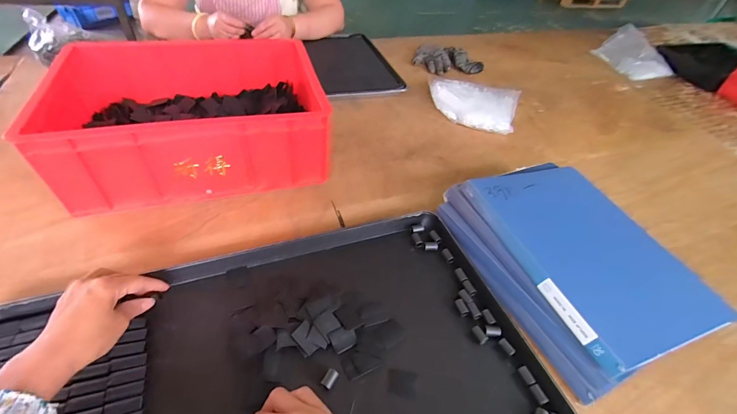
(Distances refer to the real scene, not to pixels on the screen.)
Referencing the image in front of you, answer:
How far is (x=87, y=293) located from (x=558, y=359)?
1.713ft

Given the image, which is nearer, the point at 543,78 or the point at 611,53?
the point at 543,78

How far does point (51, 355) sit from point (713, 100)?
152.7 cm

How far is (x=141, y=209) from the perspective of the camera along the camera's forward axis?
533mm

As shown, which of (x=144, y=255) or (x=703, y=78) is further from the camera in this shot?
(x=703, y=78)

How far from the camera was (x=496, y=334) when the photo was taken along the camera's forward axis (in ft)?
1.43

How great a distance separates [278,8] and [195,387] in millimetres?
1036

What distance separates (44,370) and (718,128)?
1.37 metres

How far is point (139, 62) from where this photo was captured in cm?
63.2

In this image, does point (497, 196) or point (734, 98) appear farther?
point (734, 98)

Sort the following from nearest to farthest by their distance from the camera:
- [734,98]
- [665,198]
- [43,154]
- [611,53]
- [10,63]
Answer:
[43,154], [665,198], [10,63], [734,98], [611,53]

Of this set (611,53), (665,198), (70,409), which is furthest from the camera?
(611,53)

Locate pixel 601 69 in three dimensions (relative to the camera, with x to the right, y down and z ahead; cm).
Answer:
(74.8, -44.3, 111.0)

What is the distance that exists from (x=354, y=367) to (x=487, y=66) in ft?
3.18

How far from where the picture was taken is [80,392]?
346 mm

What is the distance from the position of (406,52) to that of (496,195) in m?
0.70

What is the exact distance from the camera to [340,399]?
37.4 centimetres

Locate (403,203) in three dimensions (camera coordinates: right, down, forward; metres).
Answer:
(0.062, -0.007, 0.614)

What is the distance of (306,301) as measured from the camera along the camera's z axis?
437mm

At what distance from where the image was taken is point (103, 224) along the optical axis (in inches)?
20.22

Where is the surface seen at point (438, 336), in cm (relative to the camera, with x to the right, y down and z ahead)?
(9.0, 16.6, 44.0)

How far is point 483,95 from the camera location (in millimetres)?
847

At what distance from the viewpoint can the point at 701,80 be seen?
1071mm
